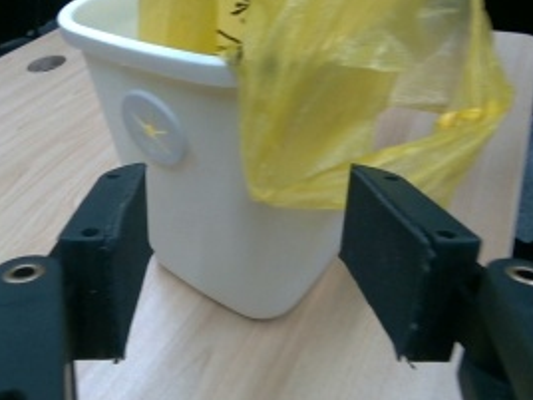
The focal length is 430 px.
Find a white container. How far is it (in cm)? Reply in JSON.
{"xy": [249, 249], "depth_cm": 19.5}
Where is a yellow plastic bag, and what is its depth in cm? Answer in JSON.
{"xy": [362, 38], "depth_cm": 14.4}
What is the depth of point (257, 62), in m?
0.128
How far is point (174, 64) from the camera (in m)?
0.134
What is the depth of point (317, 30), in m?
0.135
